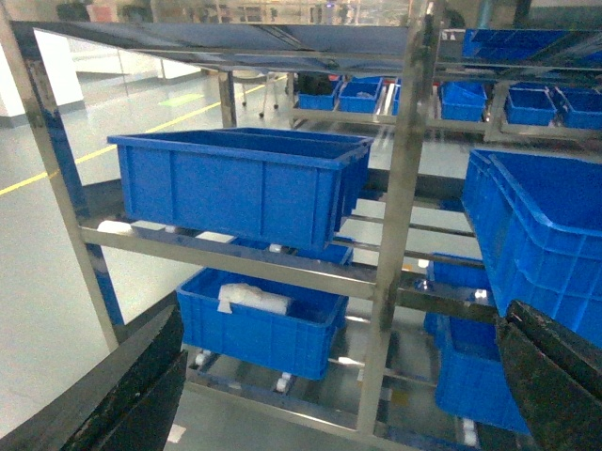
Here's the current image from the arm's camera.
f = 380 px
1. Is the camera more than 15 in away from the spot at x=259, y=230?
Yes.
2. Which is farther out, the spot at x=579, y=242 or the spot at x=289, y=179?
The spot at x=289, y=179.
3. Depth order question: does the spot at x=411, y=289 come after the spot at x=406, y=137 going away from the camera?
Yes.
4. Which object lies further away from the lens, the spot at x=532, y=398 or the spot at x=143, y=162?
The spot at x=143, y=162.
